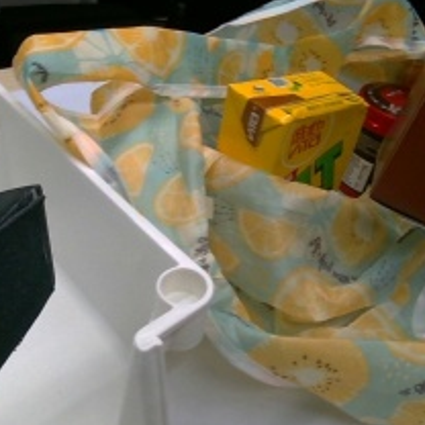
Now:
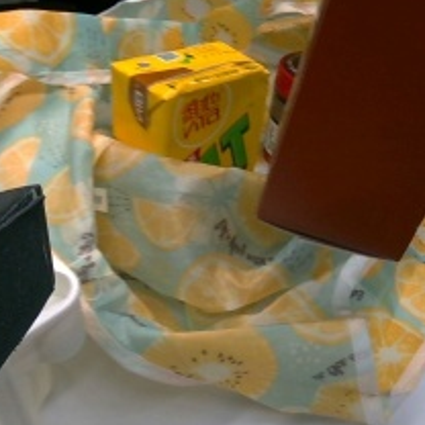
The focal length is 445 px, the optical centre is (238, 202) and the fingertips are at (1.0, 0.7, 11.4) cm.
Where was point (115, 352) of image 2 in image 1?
[225, 348]
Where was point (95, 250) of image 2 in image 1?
[209, 253]
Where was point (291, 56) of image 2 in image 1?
[370, 86]
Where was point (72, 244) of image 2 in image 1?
[189, 246]
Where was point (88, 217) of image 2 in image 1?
[204, 223]
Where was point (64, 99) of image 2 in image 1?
[170, 109]
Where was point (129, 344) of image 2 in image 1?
[238, 342]
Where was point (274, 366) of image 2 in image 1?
[365, 378]
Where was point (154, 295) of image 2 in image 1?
[246, 300]
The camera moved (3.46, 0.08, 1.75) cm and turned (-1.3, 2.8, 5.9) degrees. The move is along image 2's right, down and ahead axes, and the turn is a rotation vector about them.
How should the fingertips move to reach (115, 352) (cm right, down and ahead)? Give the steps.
Match in image 1: (225, 348)
Lens distortion: small
Without the rotation = (225, 348) rotated by (1.3, -2.8, -5.9) degrees = (218, 339)
Parallax in x = 218 - 115 = 103 px
Pixels from centre = 218 - 238 = -20 px
Depth = (focal length * move right - pixels from centre * move ahead) / parallax = (445 * 3.46 - (-20) * 1.75) / 103 = (1539.7 - (-35)) / 103 = 1574.7 / 103 = 15.3 cm
Right of the camera = (x - centre x) * depth / focal length = (115 - 238) * 15.3 / 445 = -4.2 cm
Down from the camera = (y - centre y) * depth / focal length = (352 - 202) * 15.3 / 445 = 5.2 cm
Offset = (right, down, depth) - fingertips = (-4.2, 5.2, 15.3) - (1.0, 0.7, 11.4) = (-5.2, 4.5, 3.9) cm
Would the fingertips close on that exact spot? no
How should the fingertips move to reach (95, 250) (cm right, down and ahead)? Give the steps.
Match in image 1: (209, 253)
Lens distortion: small
Without the rotation = (209, 253) rotated by (1.3, -2.8, -5.9) degrees = (192, 247)
Parallax in x = 192 - 95 = 97 px
Pixels from centre = 192 - 238 = -46 px
Depth = (focal length * move right - pixels from centre * move ahead) / parallax = (445 * 3.46 - (-46) * 1.75) / 97 = (1539.7 - (-80.5)) / 97 = 1620.2 / 97 = 16.7 cm
Right of the camera = (x - centre x) * depth / focal length = (95 - 238) * 16.7 / 445 = -5.4 cm
Down from the camera = (y - centre y) * depth / focal length = (250 - 202) * 16.7 / 445 = 1.8 cm
Offset = (right, down, depth) - fingertips = (-5.4, 1.8, 16.7) - (1.0, 0.7, 11.4) = (-6.4, 1.1, 5.3) cm
Would the fingertips close on that exact spot? no
